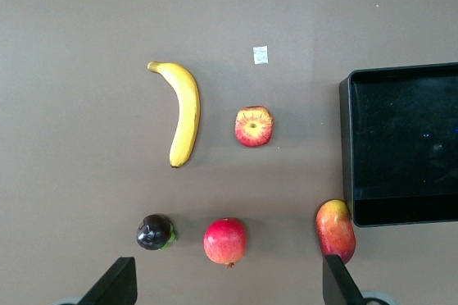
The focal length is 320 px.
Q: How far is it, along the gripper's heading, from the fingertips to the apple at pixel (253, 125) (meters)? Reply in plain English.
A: The remaining forward travel before the fingers are even with the apple at pixel (253, 125) is 0.36 m.
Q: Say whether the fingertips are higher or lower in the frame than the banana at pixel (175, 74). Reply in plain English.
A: The fingertips are lower in the frame.
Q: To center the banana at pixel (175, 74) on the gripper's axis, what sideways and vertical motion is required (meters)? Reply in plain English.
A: The alignment correction needed for the banana at pixel (175, 74) in gripper coordinates is 0.12 m to the left and 0.15 m up.
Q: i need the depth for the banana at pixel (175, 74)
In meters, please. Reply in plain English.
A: The distance from the camera to the banana at pixel (175, 74) is 0.54 m.
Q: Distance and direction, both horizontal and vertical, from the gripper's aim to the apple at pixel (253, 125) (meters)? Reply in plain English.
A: Getting the TCP in line with the apple at pixel (253, 125) takes 0.01 m to the right and 0.06 m up.
